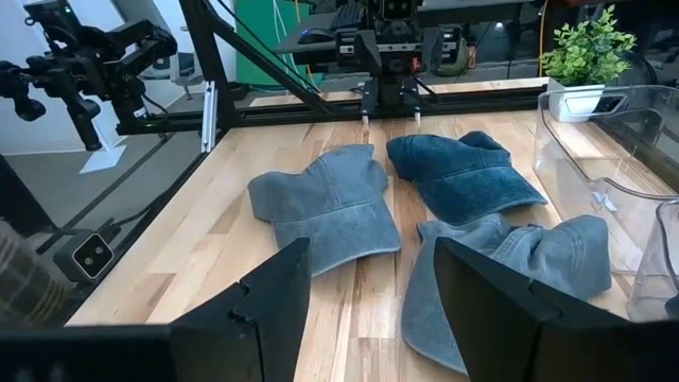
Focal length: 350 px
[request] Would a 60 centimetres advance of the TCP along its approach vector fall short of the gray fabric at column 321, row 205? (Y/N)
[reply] N
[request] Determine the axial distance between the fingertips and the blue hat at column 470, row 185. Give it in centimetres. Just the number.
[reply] 31.4
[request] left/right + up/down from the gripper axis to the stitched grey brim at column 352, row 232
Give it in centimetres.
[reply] left by 0.4, down by 12.0
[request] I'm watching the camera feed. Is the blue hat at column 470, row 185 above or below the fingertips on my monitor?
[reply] above
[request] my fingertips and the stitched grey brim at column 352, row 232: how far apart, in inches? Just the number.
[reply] 10.8
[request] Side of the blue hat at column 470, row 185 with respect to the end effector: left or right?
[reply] right
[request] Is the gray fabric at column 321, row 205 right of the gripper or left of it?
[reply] left
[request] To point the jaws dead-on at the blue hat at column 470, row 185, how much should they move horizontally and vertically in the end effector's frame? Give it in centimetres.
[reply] right by 14.5, down by 8.7
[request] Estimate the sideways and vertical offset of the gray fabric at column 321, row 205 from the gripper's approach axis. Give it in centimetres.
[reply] left by 4.0, down by 10.2
